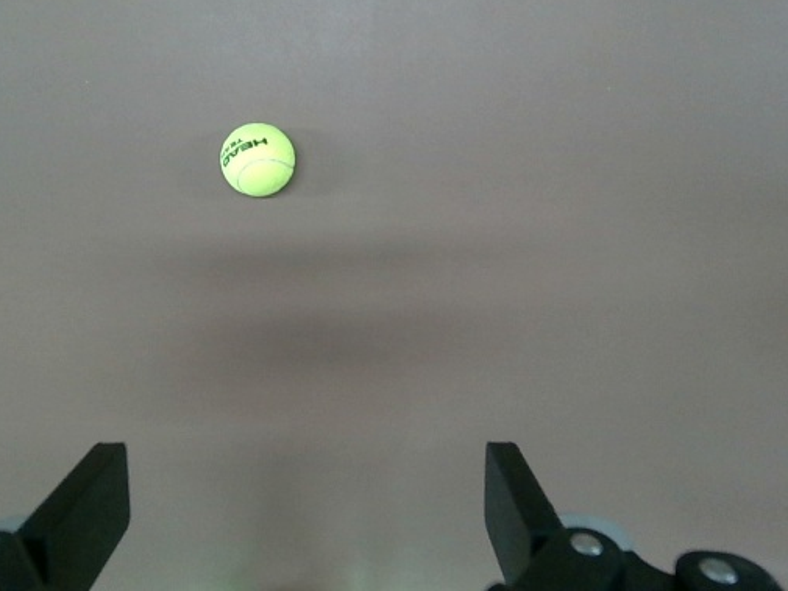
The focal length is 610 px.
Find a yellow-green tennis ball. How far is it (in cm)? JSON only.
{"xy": [256, 159], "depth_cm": 52.3}
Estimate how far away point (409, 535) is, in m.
0.661
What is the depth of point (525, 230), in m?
0.597
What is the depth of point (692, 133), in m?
0.580
